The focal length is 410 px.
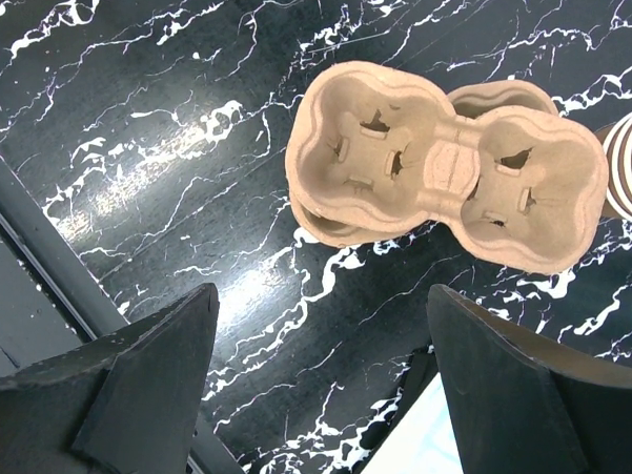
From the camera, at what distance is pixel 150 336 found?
3.74 inches

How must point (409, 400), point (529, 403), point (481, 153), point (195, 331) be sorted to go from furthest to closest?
point (409, 400) → point (481, 153) → point (195, 331) → point (529, 403)

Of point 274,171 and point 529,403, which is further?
point 274,171

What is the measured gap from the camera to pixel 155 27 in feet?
1.216

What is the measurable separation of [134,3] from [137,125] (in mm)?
108

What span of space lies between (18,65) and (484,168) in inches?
16.17

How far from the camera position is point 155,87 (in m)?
0.373

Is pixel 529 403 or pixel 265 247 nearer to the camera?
pixel 529 403

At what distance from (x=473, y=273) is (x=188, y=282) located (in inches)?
10.43

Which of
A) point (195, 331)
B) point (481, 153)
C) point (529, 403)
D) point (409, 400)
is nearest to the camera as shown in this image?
point (529, 403)

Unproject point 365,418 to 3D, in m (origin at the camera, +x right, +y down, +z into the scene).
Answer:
(0.047, 0.173, 0.387)

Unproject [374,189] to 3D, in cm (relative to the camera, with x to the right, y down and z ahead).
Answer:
(4.4, -3.5, 30.7)

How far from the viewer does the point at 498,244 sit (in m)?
0.271

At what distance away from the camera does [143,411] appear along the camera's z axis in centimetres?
8.9

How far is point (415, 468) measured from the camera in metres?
0.347

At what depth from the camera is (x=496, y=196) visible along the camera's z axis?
0.309 meters

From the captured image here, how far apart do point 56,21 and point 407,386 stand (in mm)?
458

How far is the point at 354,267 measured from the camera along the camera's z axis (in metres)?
0.381

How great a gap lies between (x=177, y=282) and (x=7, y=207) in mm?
170

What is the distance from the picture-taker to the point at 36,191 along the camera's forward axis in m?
0.377

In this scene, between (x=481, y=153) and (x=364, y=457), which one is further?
(x=364, y=457)

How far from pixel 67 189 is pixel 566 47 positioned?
477 mm

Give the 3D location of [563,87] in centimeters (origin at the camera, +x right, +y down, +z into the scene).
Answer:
(23.1, -13.9, 37.5)
